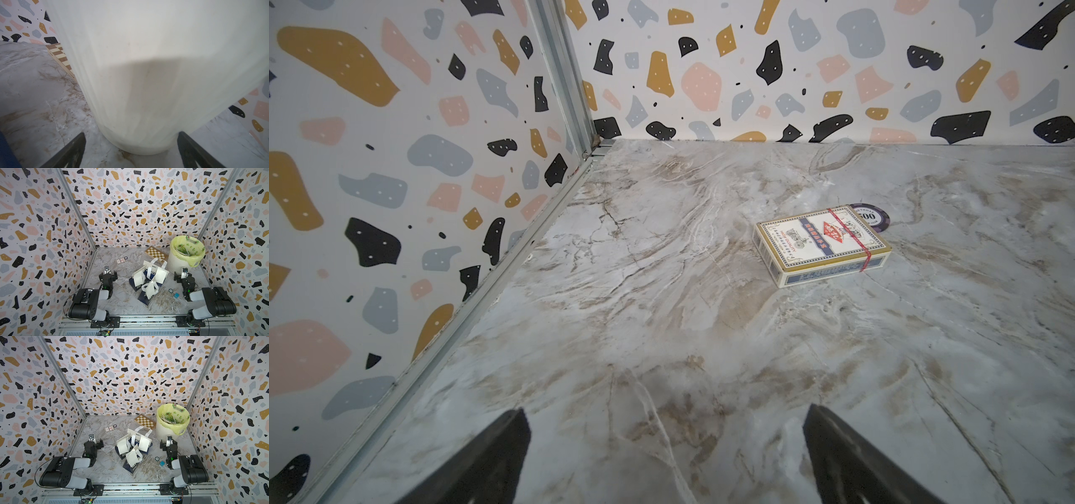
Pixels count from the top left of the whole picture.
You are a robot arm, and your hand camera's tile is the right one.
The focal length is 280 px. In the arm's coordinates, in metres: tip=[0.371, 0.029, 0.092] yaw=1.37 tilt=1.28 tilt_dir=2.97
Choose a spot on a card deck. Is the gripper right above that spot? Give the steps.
Card deck: pixel (820, 244)
Going straight down, the gripper lands at: (682, 481)
Error right in the image ≈ 0.121 m
Error up in the image ≈ 0.142 m
Image right, in the arm's axes = (cos(yaw), sin(yaw)) = (cos(1.37), sin(1.37)) = (0.199, 0.980)
Image up, in the arm's axes = (-sin(yaw), cos(yaw)) = (-0.980, 0.199)
Move = error right × image right + error up × image up = 0.121 × (0.199, 0.980) + 0.142 × (-0.980, 0.199) = (-0.115, 0.147) m
New position = tip + move = (0.371, 0.029) + (-0.115, 0.147) = (0.256, 0.176) m
Distance to move = √((-0.115)² + 0.147²) = 0.187 m
Lined up (within 0.02 m)? 0.187 ≥ 0.02, so no
